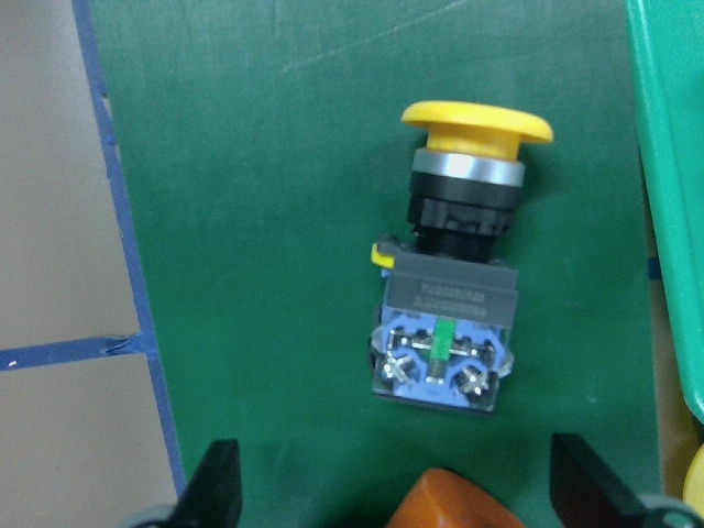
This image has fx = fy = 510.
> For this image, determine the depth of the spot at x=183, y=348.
15.5 centimeters
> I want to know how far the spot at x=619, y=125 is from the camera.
14.3 centimeters
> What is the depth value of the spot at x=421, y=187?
12.8 centimeters
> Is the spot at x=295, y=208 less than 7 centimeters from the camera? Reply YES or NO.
NO
